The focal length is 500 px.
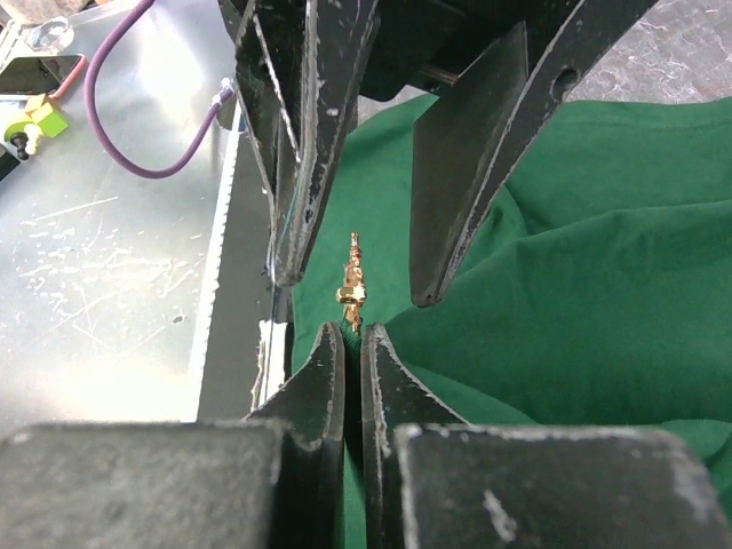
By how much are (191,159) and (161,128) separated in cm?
7.4

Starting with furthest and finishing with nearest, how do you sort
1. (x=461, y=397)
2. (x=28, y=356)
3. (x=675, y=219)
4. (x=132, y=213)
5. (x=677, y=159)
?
(x=132, y=213) > (x=28, y=356) > (x=677, y=159) > (x=675, y=219) > (x=461, y=397)

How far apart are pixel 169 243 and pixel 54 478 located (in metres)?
0.440

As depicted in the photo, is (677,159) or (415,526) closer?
(415,526)

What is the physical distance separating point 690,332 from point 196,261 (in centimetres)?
36.2

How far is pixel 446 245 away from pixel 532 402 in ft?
0.564

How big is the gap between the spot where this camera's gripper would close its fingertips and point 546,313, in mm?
190

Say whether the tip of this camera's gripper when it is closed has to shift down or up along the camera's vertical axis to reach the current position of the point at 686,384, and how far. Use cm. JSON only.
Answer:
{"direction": "down", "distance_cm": 4.4}

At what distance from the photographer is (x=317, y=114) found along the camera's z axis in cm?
12.5

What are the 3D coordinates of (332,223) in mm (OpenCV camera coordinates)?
(-27, -41, 397)

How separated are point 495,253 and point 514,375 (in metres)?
0.081

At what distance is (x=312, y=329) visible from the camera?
0.358m

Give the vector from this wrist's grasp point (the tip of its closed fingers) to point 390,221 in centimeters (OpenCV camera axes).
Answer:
(2.2, -5.8, 23.3)

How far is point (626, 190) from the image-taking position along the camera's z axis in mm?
337

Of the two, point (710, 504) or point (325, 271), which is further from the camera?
point (325, 271)

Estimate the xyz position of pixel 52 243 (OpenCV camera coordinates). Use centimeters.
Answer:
(-31.5, -3.1, 48.9)

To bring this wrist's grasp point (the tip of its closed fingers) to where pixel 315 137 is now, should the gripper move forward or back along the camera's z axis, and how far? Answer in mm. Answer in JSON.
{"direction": "back", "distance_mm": 22}

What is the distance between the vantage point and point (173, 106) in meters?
0.540

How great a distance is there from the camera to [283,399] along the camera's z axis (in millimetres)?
87

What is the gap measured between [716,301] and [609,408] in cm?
9.1

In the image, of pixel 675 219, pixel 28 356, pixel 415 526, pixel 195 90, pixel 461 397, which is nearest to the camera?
pixel 415 526

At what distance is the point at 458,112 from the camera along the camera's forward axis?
0.164 m

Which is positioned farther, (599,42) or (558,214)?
(558,214)

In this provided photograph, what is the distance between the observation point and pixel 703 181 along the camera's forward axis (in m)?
0.323

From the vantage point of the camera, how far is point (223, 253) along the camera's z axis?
416mm

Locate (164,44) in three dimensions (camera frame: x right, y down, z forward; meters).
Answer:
(-0.251, -0.286, 0.609)

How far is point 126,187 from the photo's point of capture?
0.497 m
